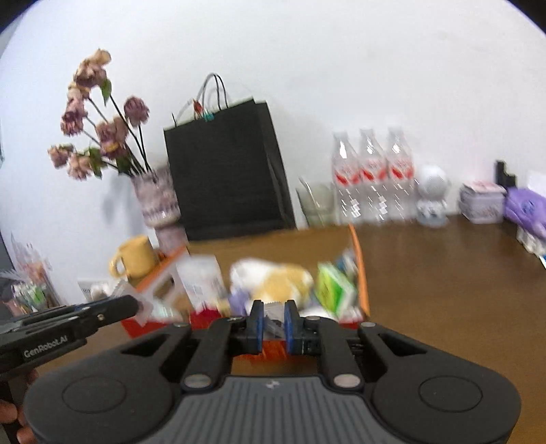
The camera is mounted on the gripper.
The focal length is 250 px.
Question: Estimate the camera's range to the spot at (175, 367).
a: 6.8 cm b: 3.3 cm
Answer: a: 6.8 cm

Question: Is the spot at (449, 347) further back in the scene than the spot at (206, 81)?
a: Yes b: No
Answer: b: No

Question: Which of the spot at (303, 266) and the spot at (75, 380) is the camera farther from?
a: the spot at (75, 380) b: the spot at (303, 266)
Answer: b: the spot at (303, 266)

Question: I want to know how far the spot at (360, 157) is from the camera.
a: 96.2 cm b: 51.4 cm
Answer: b: 51.4 cm

